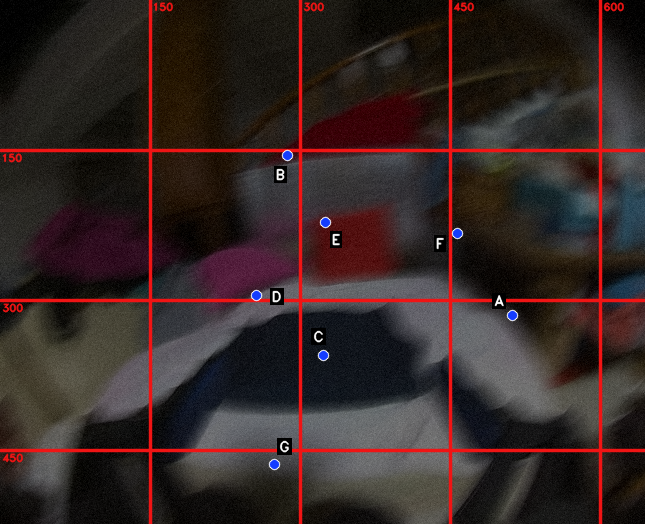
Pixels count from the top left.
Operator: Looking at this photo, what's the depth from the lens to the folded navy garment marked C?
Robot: ~520 millimeters.
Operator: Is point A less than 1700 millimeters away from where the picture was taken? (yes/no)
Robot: Yes.
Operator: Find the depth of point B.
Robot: ~1173 millimeters.
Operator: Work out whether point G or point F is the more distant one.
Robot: Point F.
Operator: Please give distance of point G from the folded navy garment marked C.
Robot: ~254 millimeters.
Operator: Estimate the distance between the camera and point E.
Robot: ~1254 millimeters.
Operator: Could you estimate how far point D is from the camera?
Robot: ~935 millimeters.
